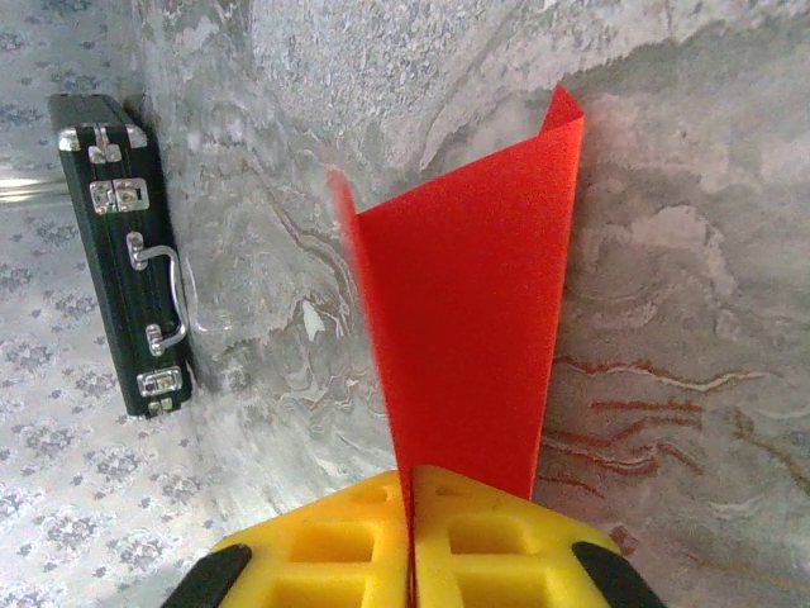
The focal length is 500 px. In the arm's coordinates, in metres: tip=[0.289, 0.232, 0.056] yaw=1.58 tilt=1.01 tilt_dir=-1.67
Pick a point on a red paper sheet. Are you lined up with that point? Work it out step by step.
Red paper sheet: pixel (475, 317)
Spot straight below the gripper: (542, 431)
Offset right in the picture ≈ -0.017 m
Offset up in the picture ≈ 0.023 m
Picture right, in the arm's axes = (cos(yaw), sin(yaw)) = (cos(1.58), sin(1.58)) = (-0.009, 1.000)
Picture up, in the arm's axes = (-sin(yaw), cos(yaw)) = (-1.000, -0.009)
Move = offset right × picture right + offset up × picture up = -0.017 × (-0.009, 1.000) + 0.023 × (-1.000, -0.009) = (-0.023, -0.017) m
New position = tip + move = (0.289, 0.232) + (-0.023, -0.017) = (0.266, 0.215) m
Length of the move = √((-0.023)² + (-0.017)²) = 0.029 m
Lined up (within 0.02 m)? 0.029 ≥ 0.02, so no
